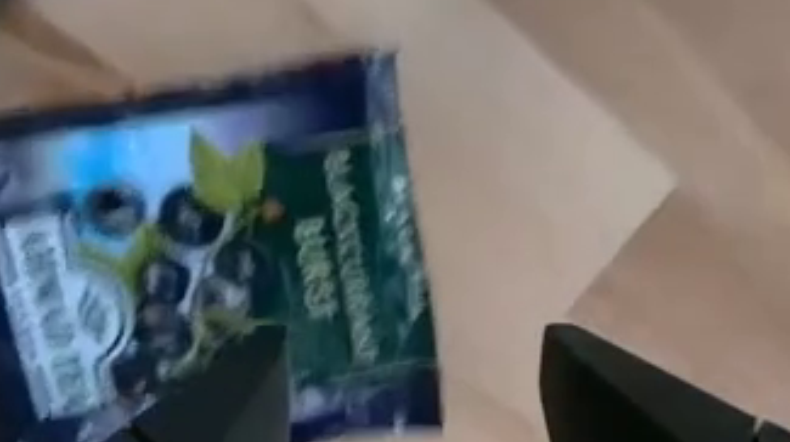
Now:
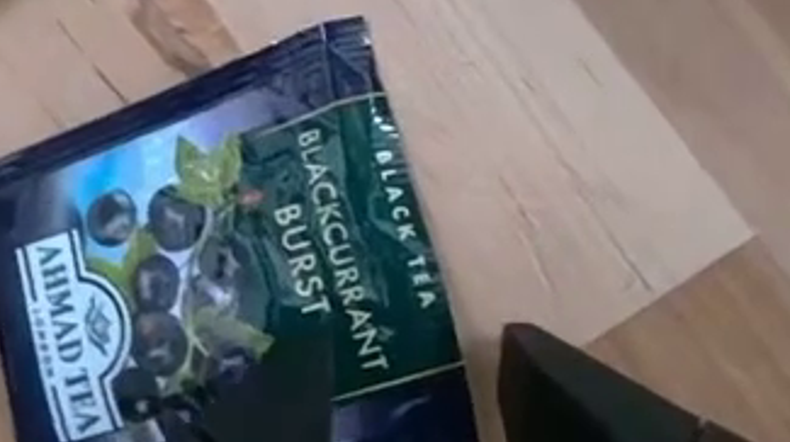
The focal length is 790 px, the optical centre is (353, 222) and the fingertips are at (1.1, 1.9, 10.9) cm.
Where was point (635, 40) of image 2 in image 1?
[563, 47]
